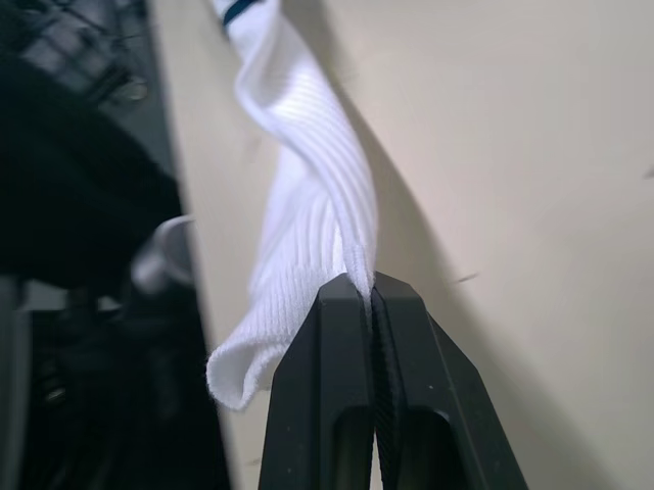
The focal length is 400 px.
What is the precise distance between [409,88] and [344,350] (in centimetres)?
11.8

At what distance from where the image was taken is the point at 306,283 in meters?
0.10

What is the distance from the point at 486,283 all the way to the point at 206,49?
0.636 ft

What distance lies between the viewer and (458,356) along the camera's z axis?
0.219 ft

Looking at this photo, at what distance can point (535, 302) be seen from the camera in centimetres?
11.2

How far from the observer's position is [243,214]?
172mm

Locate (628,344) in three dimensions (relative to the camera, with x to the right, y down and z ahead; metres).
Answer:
(0.078, 0.025, 0.101)

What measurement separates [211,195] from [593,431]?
6.44 inches

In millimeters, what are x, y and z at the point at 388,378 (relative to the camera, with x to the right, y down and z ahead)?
(10, 21, 64)

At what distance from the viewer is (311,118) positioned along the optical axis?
14.2cm

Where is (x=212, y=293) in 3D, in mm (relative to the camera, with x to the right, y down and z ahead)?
(-48, 20, 168)

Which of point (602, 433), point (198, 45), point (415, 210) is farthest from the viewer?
point (198, 45)

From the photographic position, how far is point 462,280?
12.2 centimetres

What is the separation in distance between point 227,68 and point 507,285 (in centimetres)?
17.2

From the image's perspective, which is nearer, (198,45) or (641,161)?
(641,161)

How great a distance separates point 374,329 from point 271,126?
0.321ft

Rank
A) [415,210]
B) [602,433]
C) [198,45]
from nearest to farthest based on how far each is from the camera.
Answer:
1. [602,433]
2. [415,210]
3. [198,45]

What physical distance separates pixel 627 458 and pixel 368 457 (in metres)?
0.08

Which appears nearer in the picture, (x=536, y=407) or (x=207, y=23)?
(x=536, y=407)

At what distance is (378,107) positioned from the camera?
155 mm

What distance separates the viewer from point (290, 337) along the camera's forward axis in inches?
3.56

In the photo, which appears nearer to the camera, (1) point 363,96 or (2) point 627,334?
(2) point 627,334

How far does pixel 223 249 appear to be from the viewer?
0.17m
